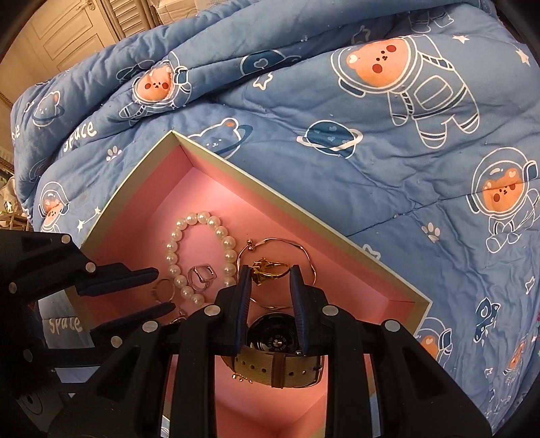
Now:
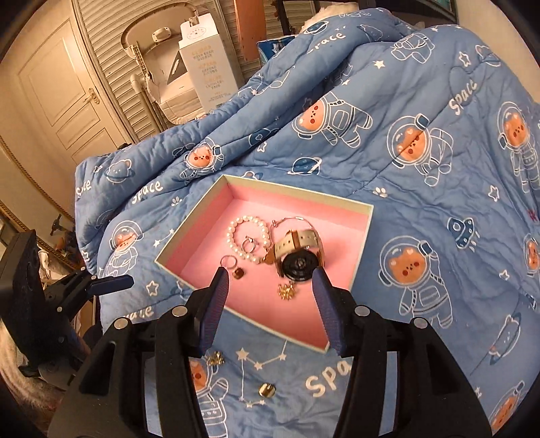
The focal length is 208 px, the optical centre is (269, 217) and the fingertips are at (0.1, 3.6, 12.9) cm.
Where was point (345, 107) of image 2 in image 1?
[452, 78]
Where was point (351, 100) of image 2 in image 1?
[466, 76]
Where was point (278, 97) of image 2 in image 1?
[319, 4]
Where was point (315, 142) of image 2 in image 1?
[367, 105]
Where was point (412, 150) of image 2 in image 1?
[500, 197]
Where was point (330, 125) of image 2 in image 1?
[410, 92]
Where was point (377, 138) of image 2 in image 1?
[468, 153]
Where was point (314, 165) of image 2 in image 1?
[347, 141]
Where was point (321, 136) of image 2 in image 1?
[383, 102]
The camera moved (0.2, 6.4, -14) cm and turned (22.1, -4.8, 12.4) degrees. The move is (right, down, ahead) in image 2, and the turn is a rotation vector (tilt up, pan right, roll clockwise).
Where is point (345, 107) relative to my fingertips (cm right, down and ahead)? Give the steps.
In image 1: (452, 78)
Lens distortion: too large to triangulate
Depth by eye ≈ 22.9 cm
Right of the camera ≈ 9.8 cm
Down from the camera ≈ -14.3 cm
Offset = (right, down, depth) - fingertips = (9.8, -14.3, 22.9) - (0.1, 3.6, 12.9) = (9.7, -17.9, 10.0) cm
Between the fingers? no
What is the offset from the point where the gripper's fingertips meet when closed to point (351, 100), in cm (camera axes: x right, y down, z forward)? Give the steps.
In image 1: (466, 76)
Lens distortion: too large to triangulate
Depth by eye ≈ 22.0 cm
Right of the camera ≈ 10.5 cm
Down from the camera ≈ -14.9 cm
Offset = (right, down, depth) - fingertips = (10.5, -14.9, 22.0) - (0.1, 3.6, 12.9) = (10.4, -18.5, 9.1) cm
Between the fingers? no
